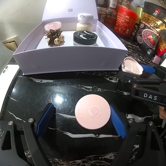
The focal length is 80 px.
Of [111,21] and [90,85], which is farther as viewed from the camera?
[111,21]

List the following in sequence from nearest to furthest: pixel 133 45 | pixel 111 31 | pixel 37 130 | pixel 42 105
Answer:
pixel 37 130 → pixel 42 105 → pixel 133 45 → pixel 111 31

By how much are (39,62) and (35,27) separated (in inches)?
24.06

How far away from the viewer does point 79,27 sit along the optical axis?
8.12 inches

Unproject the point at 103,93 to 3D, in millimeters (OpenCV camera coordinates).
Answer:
(37, 19, 142)

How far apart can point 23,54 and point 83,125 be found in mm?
148

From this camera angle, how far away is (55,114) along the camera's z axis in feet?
0.371

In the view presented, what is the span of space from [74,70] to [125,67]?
0.114 m

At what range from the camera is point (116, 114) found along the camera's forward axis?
3.38 inches

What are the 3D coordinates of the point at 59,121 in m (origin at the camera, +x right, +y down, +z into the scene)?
(-0.036, 0.060, 0.108)

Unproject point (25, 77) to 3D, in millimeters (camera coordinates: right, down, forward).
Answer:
(-129, -13, 143)

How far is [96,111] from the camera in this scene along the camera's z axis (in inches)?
3.95

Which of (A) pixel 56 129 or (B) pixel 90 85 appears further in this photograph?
(B) pixel 90 85

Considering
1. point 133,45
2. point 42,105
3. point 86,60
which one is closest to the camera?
point 42,105

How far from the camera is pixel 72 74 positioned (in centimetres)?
15.8

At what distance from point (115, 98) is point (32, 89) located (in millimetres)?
159

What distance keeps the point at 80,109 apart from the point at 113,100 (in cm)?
6.9

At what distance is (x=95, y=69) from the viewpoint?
0.165 meters

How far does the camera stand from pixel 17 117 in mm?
97

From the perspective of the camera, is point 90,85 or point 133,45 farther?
point 133,45

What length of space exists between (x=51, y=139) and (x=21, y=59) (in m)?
0.147

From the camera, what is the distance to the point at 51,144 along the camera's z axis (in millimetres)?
85

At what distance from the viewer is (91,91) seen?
14.2cm
